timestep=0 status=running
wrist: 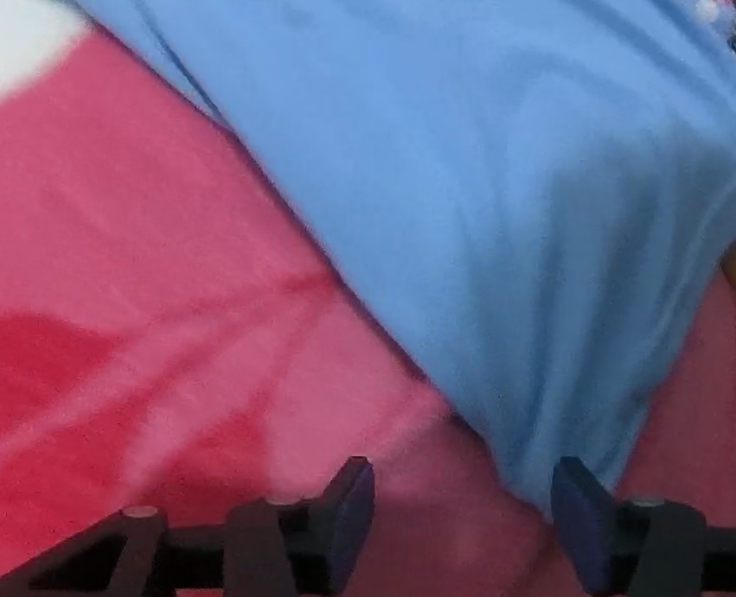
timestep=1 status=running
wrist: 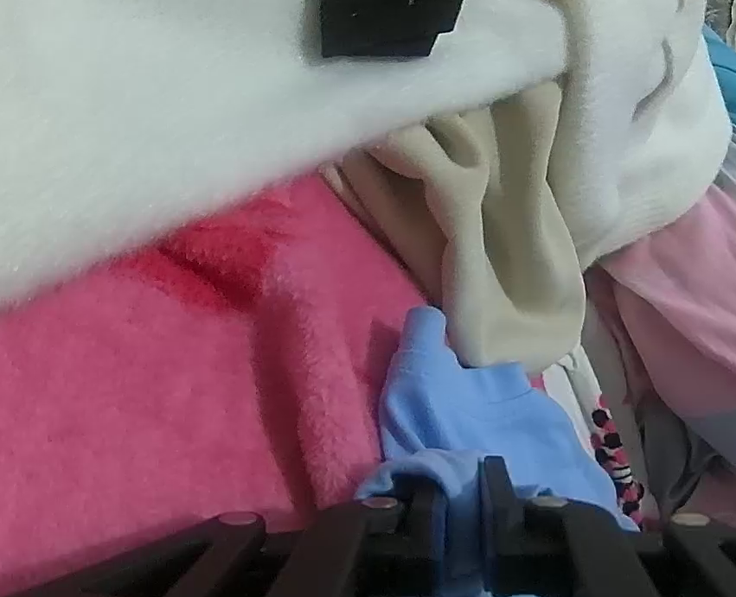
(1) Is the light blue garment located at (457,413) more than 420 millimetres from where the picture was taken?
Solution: nope
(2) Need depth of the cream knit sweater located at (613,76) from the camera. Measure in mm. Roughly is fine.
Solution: 237 millimetres
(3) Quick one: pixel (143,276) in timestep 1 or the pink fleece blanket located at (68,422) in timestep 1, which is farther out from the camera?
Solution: pixel (143,276) in timestep 1
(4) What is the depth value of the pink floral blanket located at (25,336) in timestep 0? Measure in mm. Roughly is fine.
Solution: 157 millimetres
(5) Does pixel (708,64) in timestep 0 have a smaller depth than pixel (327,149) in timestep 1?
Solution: nope
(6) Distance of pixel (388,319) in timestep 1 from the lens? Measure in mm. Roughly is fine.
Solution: 196 millimetres
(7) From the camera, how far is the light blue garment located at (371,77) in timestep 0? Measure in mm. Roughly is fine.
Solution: 191 millimetres
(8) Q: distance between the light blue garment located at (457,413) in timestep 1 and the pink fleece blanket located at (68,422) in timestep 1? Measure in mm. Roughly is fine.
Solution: 111 millimetres
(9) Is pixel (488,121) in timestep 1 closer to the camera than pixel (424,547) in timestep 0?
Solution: nope
